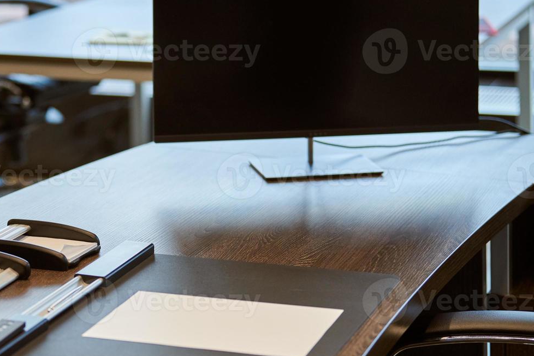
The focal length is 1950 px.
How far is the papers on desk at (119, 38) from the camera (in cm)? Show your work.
Opposite edges: (90, 38), (152, 39)
True size ≈ 17.8 cm
Size in the image = √((152 - 90)² + (39 - 38)²) = 62 px
Distance = focal length × true size / size in the image = 1950 × 17.8 / 62 = 559.8 cm
